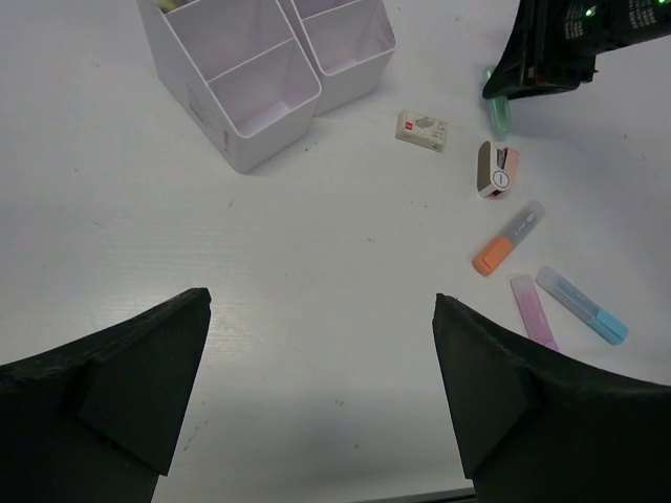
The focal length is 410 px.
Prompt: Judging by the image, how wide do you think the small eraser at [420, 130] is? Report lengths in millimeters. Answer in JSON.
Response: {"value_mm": 32}

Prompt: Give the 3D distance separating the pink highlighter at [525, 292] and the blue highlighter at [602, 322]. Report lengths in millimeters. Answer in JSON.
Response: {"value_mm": 93}

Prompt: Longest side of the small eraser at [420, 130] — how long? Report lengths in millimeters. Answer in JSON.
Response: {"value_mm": 57}

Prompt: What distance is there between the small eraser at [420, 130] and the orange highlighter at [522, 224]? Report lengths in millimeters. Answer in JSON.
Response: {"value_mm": 154}

